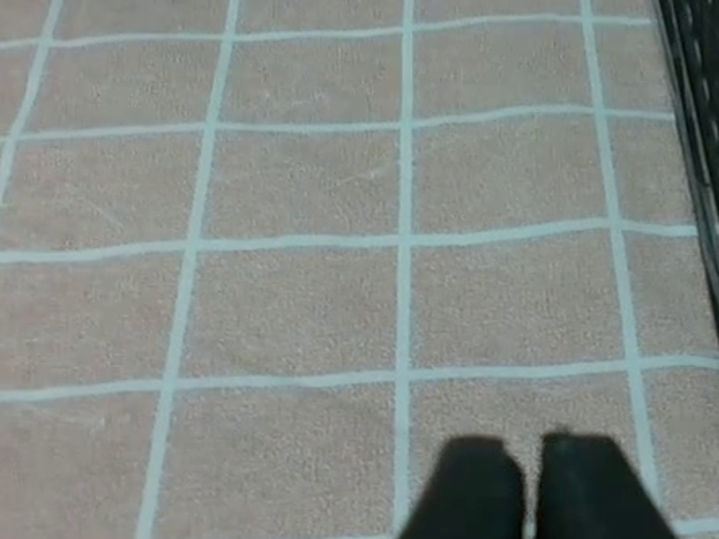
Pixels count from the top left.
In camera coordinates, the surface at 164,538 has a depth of 25.8 centimeters.
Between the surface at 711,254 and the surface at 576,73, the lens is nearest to the surface at 711,254.
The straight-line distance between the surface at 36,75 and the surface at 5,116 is 1.6 centimeters.
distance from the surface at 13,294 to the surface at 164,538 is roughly 7.1 centimeters
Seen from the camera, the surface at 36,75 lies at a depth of 35.9 centimeters.
